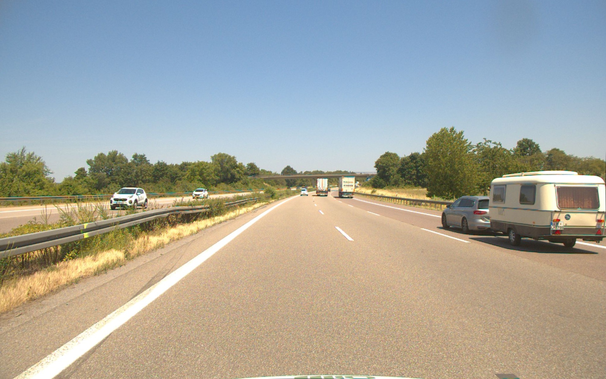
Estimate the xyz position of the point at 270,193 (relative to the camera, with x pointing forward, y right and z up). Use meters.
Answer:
(73.69, -5.47, -0.93)

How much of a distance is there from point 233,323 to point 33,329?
2135 millimetres

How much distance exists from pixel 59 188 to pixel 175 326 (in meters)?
59.7

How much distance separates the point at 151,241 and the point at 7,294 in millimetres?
7389

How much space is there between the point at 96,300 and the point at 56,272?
2.26m

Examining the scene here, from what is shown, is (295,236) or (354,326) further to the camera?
(295,236)

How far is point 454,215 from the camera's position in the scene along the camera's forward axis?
21734 mm

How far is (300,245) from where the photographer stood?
14.4 metres

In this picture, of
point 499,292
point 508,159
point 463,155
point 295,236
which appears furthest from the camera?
point 508,159

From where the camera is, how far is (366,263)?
36.0ft

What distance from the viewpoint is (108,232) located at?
481 inches

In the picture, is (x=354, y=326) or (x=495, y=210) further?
(x=495, y=210)

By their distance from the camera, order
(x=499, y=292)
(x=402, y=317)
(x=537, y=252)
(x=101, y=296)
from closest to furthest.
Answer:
1. (x=402, y=317)
2. (x=101, y=296)
3. (x=499, y=292)
4. (x=537, y=252)

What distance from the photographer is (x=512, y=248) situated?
48.0 ft

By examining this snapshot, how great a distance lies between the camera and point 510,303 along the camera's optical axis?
7.20 m

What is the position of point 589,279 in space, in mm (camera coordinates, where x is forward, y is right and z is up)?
(9327, 5152, -1625)

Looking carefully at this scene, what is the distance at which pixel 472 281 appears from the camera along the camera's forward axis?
8.90 metres

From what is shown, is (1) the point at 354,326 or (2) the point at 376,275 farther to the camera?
(2) the point at 376,275

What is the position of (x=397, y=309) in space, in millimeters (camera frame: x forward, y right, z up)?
(6663, 1167, -1529)

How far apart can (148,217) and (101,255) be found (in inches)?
231

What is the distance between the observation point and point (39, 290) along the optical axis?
7.40 meters

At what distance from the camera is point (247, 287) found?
26.8 feet

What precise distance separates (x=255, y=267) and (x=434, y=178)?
53256 mm
